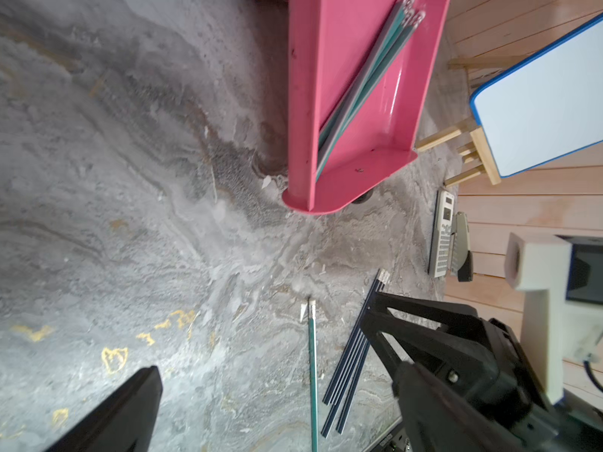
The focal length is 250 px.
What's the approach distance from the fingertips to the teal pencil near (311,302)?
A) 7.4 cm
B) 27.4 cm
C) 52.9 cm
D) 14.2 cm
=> D
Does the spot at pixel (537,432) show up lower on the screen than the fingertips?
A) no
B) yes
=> B
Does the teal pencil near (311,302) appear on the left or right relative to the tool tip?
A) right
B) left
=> A
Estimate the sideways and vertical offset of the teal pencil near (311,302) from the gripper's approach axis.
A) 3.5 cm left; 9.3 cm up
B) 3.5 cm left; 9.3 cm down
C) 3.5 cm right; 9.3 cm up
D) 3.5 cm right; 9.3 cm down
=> D
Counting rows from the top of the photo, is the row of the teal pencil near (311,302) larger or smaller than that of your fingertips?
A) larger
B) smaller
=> B
